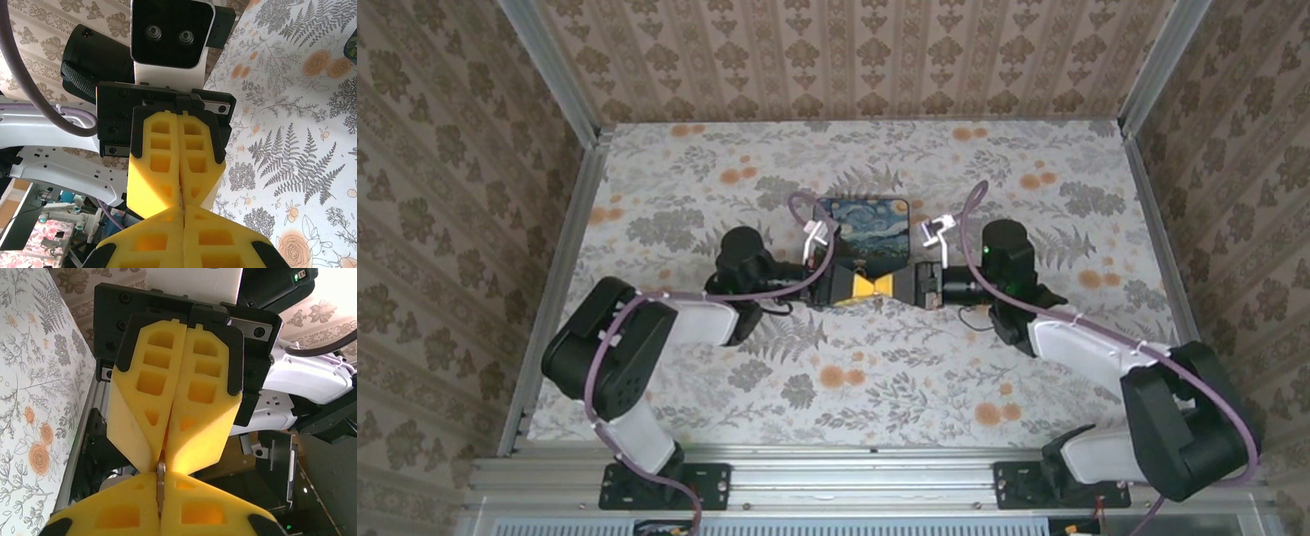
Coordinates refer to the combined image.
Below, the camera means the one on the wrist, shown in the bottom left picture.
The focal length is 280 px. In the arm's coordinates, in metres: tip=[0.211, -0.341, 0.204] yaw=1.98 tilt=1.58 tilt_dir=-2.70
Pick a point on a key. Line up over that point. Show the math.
Key: pixel (160, 474)
Going straight down, the gripper lands at: (159, 484)
Offset right in the picture ~ -0.008 m
Offset up in the picture ~ -0.005 m, after correcting for the viewing angle (in raw pixels, the point is above the landing spot)
Picture right, in the arm's axes = (cos(yaw), sin(yaw)) = (cos(1.98), sin(1.98)) = (-0.398, 0.917)
Picture up, in the arm's axes = (-sin(yaw), cos(yaw)) = (-0.917, -0.398)
Move = offset right * picture right + offset up * picture up = -0.008 * (-0.398, 0.917) + (-0.005) * (-0.917, -0.398) = (0.008, -0.005) m
New position = tip + move = (0.211, -0.341) + (0.008, -0.005) = (0.219, -0.346) m
Length of the move = sqrt(0.008**2 + (-0.005)**2) = 0.009 m
Lined up already (within 0.02 m)? 0.009 < 0.02, so yes
